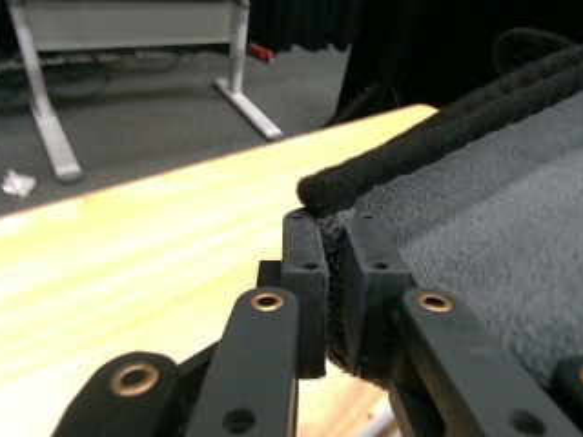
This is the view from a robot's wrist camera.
closer: the spot at pixel x=556, y=233 or the spot at pixel x=348, y=22: spot at pixel x=556, y=233
the spot at pixel x=59, y=77 observed depth (metres): 1.59
depth diff the spot at pixel x=434, y=70 - the spot at pixel x=259, y=235 (metres): 1.00
